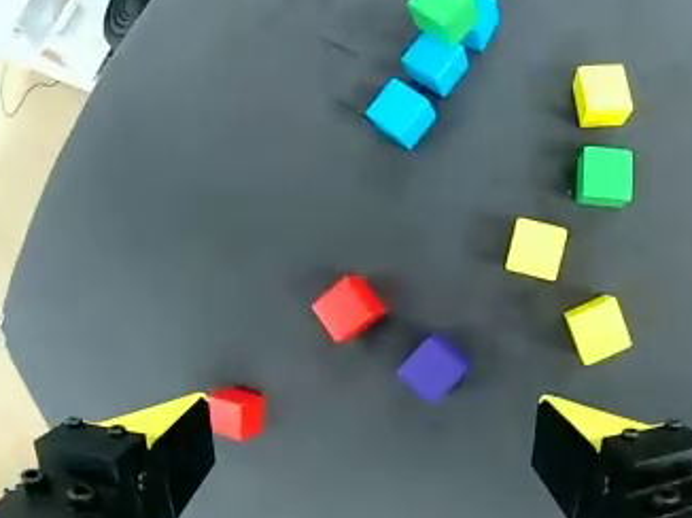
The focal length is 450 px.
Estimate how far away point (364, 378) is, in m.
0.29
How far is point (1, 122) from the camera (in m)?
1.82
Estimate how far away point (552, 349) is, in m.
0.26
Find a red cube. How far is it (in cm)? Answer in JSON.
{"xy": [347, 308], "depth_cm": 27.0}
